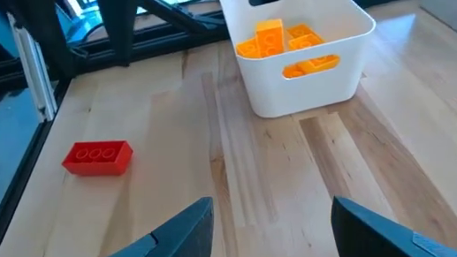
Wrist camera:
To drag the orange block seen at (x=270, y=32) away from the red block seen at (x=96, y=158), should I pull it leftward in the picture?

no

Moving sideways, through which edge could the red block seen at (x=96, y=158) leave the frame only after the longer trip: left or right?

right

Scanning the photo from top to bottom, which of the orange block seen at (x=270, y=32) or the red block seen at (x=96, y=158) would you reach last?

the red block

